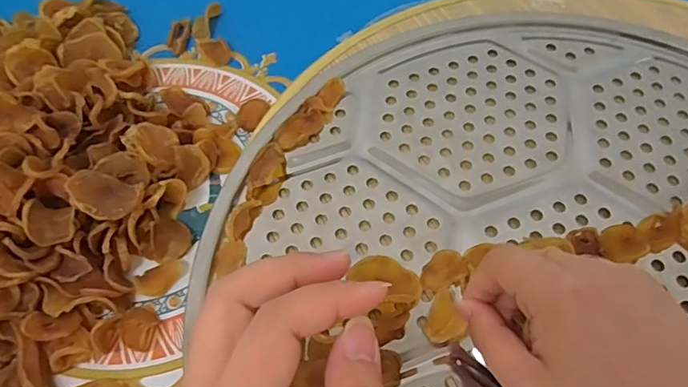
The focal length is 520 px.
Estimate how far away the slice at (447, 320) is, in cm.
29.5
